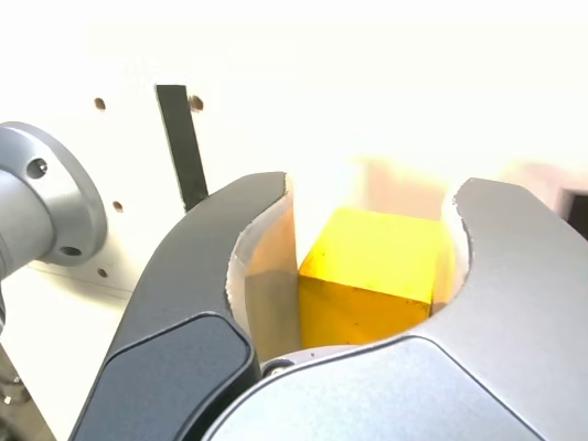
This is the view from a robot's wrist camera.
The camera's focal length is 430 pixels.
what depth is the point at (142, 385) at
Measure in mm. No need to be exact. 65 mm.
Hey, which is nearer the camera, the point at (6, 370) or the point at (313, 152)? The point at (313, 152).
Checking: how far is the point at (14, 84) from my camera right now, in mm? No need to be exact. 256 mm.
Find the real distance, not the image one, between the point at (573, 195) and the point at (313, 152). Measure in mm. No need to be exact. 110 mm.
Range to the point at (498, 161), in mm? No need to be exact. 175 mm.
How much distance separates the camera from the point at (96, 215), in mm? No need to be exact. 277 mm.
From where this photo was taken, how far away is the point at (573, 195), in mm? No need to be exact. 171 mm.
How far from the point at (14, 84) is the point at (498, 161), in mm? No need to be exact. 270 mm.
